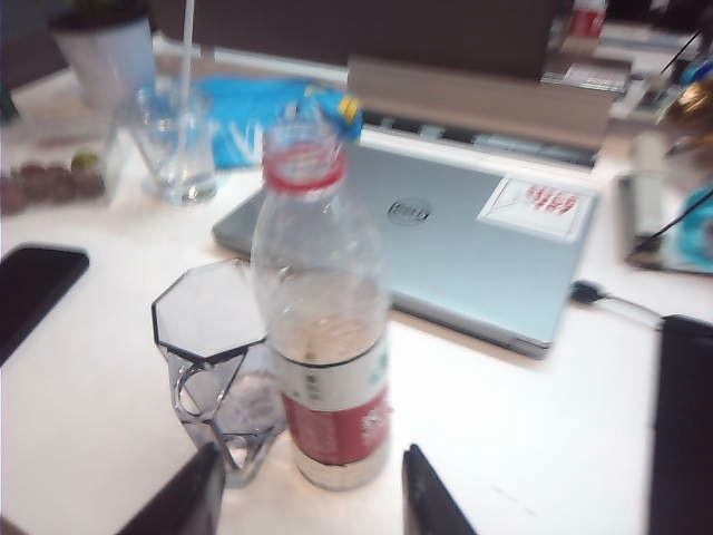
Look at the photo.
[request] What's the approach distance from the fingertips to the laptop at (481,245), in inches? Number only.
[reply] 13.4
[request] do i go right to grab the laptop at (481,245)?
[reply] Yes.
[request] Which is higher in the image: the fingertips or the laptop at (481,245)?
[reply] The laptop at (481,245).
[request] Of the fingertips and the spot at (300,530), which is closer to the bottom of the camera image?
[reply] The spot at (300,530).
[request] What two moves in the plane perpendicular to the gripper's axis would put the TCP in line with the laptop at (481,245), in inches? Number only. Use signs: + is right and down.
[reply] 4.3, 5.6
